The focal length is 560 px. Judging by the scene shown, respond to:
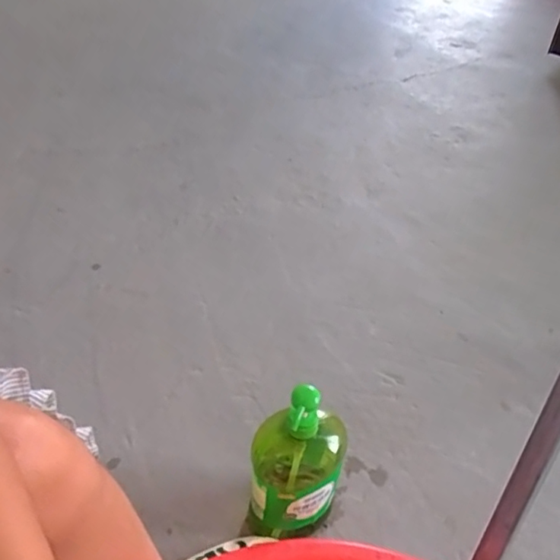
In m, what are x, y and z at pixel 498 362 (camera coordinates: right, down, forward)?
(0.394, 0.149, 1.009)

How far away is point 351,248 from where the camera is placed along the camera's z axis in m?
1.221

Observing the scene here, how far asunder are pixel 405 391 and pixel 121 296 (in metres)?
0.568

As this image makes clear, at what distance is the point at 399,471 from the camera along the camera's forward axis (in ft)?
2.734

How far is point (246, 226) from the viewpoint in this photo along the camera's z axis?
4.213ft

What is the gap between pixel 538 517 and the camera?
30.77 inches

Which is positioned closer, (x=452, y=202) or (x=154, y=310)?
(x=154, y=310)

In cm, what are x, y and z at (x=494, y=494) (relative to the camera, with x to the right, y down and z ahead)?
(31.2, 31.2, 81.5)

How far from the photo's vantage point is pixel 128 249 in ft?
3.941

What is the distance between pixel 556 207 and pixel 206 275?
2.966ft

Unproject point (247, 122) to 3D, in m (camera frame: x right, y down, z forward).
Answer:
(-0.102, -0.495, 1.764)

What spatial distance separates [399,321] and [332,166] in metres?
0.578

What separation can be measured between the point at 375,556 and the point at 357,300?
1.993 feet

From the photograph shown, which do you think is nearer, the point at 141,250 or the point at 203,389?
the point at 203,389

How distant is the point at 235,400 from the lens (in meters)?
0.915

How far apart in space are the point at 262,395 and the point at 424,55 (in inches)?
69.89

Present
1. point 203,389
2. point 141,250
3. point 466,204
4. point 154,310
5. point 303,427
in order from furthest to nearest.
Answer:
point 466,204 → point 141,250 → point 154,310 → point 203,389 → point 303,427

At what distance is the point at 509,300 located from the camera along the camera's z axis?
1.142 metres

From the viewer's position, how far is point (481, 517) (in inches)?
30.88

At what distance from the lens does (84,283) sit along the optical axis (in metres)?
1.124

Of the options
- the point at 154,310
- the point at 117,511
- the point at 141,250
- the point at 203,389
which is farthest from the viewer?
the point at 141,250

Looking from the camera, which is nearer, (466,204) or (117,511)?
(117,511)

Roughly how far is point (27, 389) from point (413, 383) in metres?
0.704
